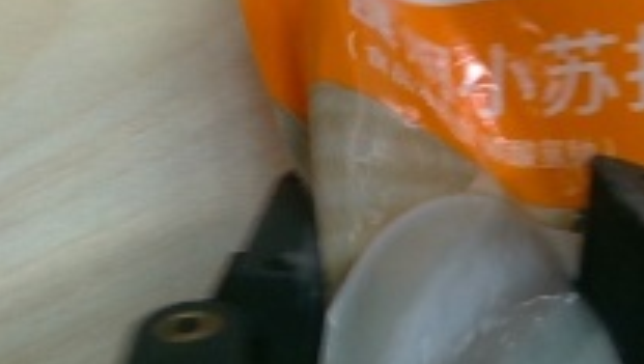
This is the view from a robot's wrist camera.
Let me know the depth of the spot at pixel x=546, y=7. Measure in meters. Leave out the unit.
0.107

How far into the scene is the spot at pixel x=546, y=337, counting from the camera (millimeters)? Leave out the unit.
89

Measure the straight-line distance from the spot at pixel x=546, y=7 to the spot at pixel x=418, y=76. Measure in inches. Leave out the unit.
1.0

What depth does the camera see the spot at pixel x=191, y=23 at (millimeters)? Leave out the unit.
129

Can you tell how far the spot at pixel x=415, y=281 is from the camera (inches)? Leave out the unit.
3.6

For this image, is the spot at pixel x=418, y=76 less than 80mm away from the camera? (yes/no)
No

